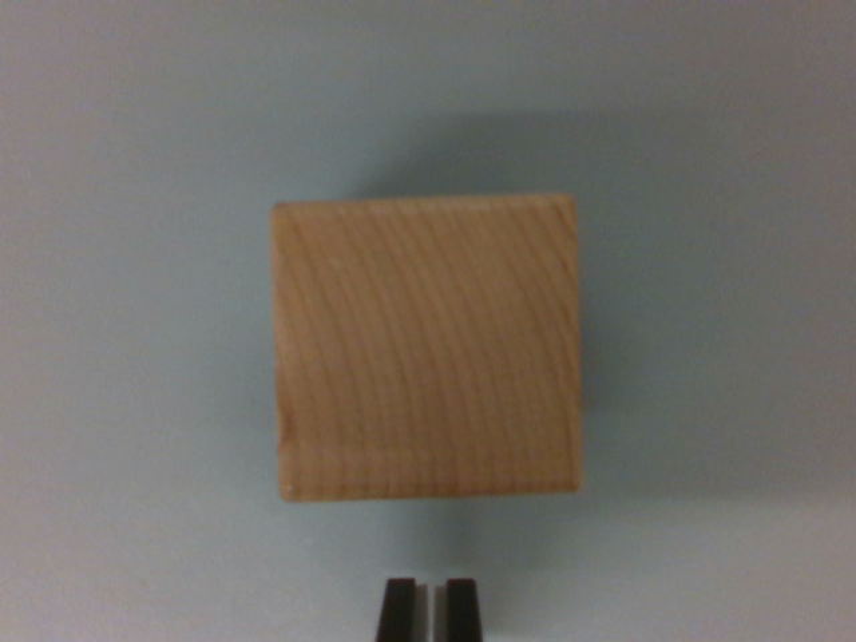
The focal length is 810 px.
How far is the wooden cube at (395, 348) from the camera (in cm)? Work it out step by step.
Physical size ≈ 4.3 cm
Edges: (276, 352), (578, 342)
Apparent size = √((578 − 276)² + (352 − 342)²) = 302 px
Distance = focal length × physical size / apparent size = 810 × 4.3 / 302 = 11.5 cm
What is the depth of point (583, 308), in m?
0.159
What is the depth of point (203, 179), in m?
0.157
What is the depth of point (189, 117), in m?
0.156
